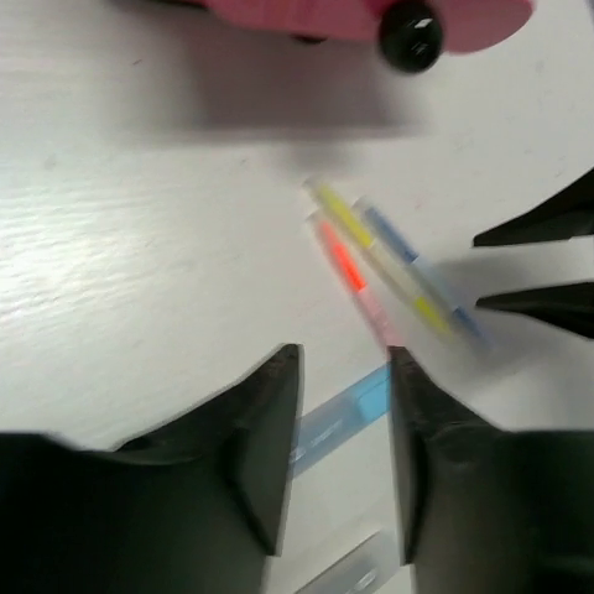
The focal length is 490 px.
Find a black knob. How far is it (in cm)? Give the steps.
Location: (410, 31)
Opposite edges: (379, 36), (442, 36)
Span in pixels = 442 - 379 = 63 px
Real span ~ 2.7 cm
Distance from the camera = focal length * real span / span in pixels = 490 * 2.7 / 63 = 21.0 cm
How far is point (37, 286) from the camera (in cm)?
19.6
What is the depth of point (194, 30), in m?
0.26
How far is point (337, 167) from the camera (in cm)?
29.9
